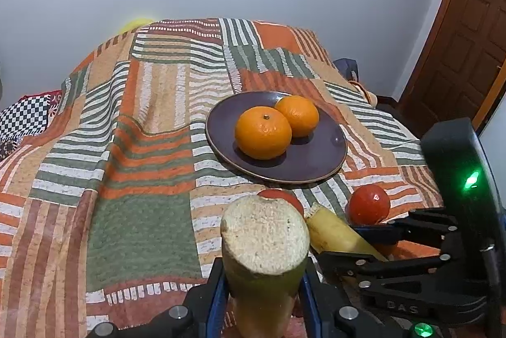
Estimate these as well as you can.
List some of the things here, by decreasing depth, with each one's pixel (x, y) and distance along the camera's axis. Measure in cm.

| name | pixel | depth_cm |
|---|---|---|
| dark purple plate | [315, 157] | 32.6 |
| orange fruit | [301, 113] | 31.7 |
| orange fruit | [261, 132] | 27.4 |

